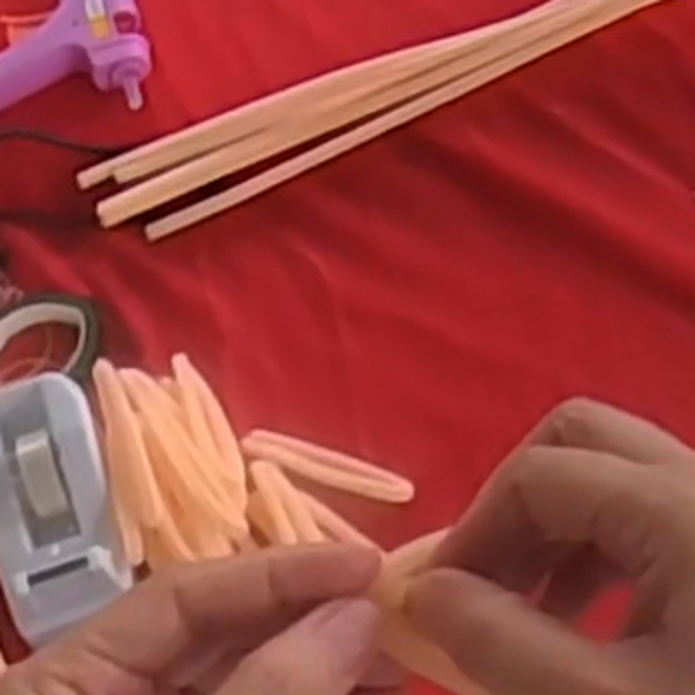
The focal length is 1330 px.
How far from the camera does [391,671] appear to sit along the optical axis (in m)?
0.330

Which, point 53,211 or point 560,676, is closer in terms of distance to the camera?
point 560,676

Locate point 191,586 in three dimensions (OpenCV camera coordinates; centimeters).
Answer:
(-3.6, 5.6, 31.6)

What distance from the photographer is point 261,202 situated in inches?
25.56

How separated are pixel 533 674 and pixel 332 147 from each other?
410 millimetres

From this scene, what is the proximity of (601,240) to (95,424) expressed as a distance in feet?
0.812

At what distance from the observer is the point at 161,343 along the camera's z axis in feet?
1.999

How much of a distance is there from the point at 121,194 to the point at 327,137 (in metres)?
0.104

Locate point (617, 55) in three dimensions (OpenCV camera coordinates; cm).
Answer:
(13.5, -14.6, 65.9)

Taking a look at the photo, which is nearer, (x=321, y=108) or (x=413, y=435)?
(x=413, y=435)

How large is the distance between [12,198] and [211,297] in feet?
0.366

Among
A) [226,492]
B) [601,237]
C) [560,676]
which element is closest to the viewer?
[560,676]

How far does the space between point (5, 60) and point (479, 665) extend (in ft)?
1.538

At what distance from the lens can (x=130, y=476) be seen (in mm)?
546

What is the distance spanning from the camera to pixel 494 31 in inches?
25.57

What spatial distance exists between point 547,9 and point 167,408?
27.8 centimetres

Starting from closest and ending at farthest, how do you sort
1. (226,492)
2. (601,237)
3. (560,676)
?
1. (560,676)
2. (226,492)
3. (601,237)

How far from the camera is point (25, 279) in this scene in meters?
0.633

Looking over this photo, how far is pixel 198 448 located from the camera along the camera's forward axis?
0.562 metres

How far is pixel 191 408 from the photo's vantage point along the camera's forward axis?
580mm

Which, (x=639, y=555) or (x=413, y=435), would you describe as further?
(x=413, y=435)

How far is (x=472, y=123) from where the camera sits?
64.9 centimetres

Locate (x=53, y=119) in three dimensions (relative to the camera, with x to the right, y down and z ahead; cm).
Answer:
(-14.6, -11.3, 65.8)
